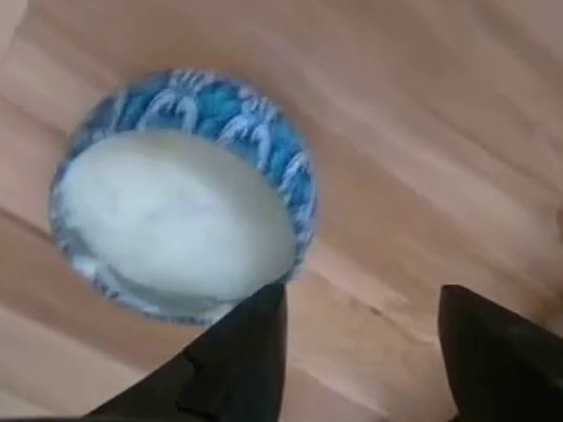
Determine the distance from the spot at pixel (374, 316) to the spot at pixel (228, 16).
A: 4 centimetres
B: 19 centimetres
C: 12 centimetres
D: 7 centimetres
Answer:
C
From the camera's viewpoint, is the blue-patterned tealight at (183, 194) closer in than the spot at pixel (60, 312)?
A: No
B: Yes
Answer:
B
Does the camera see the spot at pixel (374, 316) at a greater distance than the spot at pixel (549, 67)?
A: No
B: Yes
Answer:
B
